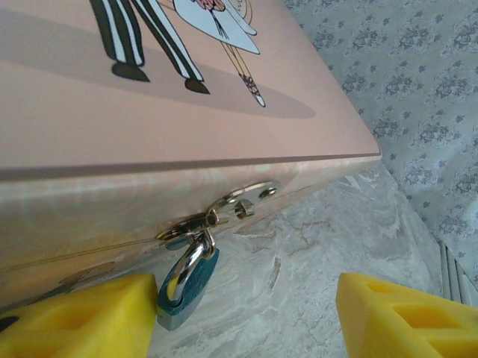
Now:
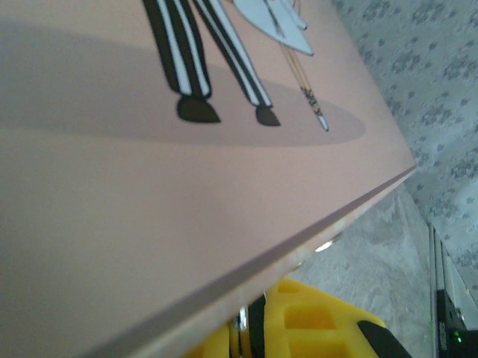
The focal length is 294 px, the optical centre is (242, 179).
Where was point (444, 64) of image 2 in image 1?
[435, 84]
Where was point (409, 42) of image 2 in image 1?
[399, 66]
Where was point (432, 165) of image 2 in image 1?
[436, 181]
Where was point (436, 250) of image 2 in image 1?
[449, 268]
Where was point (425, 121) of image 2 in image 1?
[423, 139]
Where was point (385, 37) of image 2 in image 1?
[376, 63]
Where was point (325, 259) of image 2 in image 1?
[322, 271]
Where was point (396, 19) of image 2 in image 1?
[385, 46]
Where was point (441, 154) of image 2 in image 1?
[444, 170]
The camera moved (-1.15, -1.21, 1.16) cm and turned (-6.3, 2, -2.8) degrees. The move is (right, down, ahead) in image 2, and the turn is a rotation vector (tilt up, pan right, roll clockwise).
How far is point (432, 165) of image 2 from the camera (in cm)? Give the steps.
In image 1: (436, 181)
Lens distortion: small
Without the rotation = (436, 181) rotated by (6.3, -2, 2.8) degrees = (423, 158)
Shift in x = 423 − 432 = -9 px, too small to triangulate
Depth by eye ≈ 57.0 cm
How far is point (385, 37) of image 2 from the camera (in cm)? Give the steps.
In image 1: (376, 63)
Lens distortion: small
Without the rotation = (376, 63) rotated by (6.3, -2, 2.8) degrees = (377, 33)
Shift in x = 377 − 385 = -8 px, too small to triangulate
Depth by eye ≈ 55.7 cm
